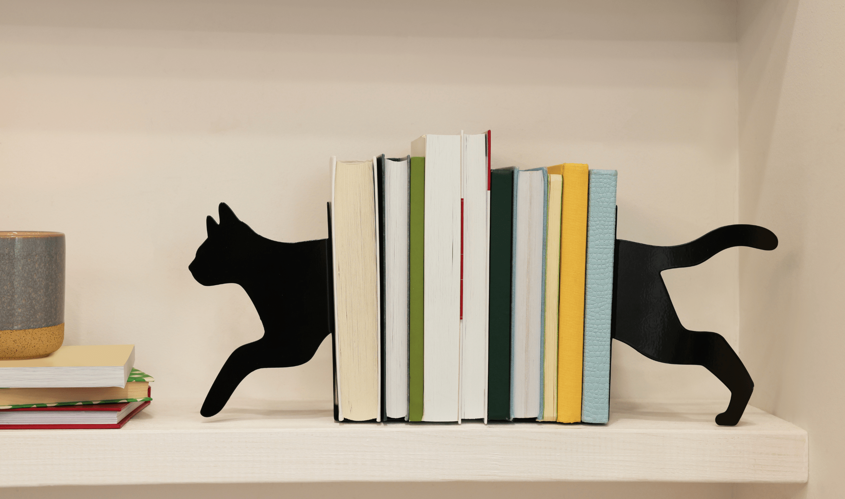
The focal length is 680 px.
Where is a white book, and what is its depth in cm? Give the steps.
Location: (473, 278)
Edge pixels: (473, 417), (478, 133)
Size in the image = √((478 - 473)² + (417 - 133)²) = 284 px
Physical size ≈ 22.4 cm
Distance from the camera = focal length × physical size / size in the image = 680 × 22.4 / 284 = 53.6 cm
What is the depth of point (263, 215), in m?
0.653
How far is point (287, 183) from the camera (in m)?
0.654
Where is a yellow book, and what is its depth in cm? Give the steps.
Location: (571, 289)
Edge pixels: (569, 421), (574, 163)
Size in the image = √((574 - 569)² + (421 - 163)²) = 258 px
Physical size ≈ 20.6 cm
Distance from the camera = focal length × physical size / size in the image = 680 × 20.6 / 258 = 54.3 cm
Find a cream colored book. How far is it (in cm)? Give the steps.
Location: (357, 290)
Edge pixels: (354, 161), (359, 420)
Size in the image = √((359 - 354)² + (420 - 161)²) = 259 px
Physical size ≈ 20.3 cm
Distance from the camera = focal length × physical size / size in the image = 680 × 20.3 / 259 = 53.3 cm
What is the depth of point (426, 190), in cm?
52.9
